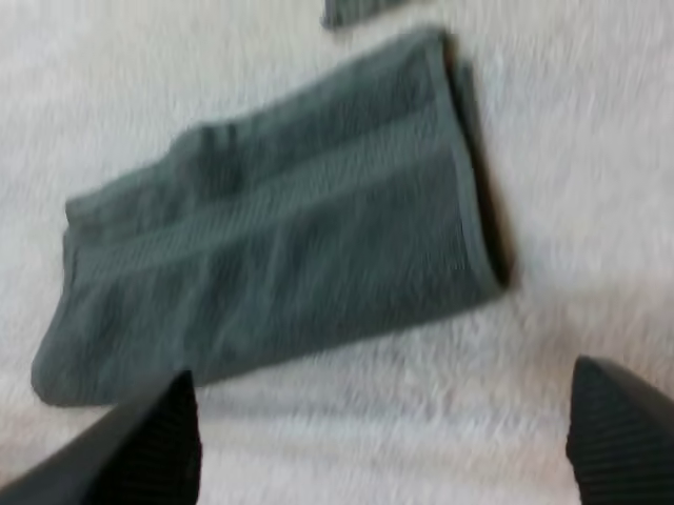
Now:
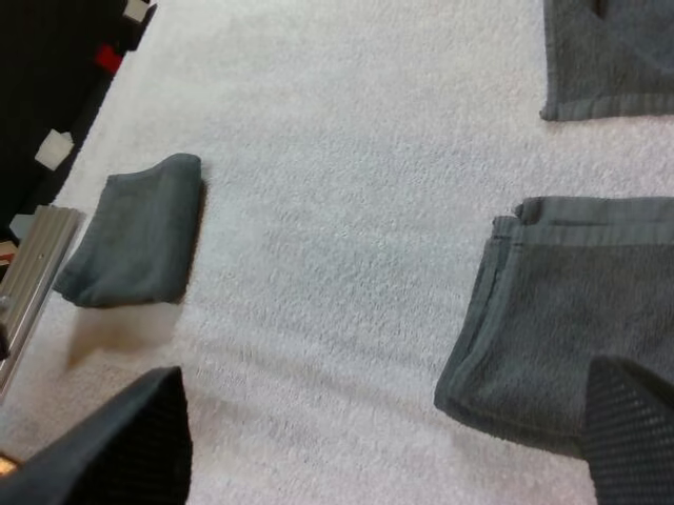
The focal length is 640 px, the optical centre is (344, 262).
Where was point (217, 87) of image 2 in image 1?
out of view
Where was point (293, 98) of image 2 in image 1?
[46, 74]
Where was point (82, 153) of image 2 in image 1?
out of view
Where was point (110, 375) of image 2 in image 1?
out of view
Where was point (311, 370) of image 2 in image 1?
hidden
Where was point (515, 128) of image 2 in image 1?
[300, 48]
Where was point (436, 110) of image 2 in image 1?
[207, 48]
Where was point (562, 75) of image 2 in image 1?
out of view
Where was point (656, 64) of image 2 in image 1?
out of view
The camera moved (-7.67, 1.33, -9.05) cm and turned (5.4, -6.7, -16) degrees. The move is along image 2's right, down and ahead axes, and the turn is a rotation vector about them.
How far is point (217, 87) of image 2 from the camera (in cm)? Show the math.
Match in image 1: out of view, so can't triangulate
Depth ≈ 69.0 cm
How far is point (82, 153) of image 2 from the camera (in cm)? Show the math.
Match in image 1: out of view, so can't triangulate
Depth ≈ 78.2 cm
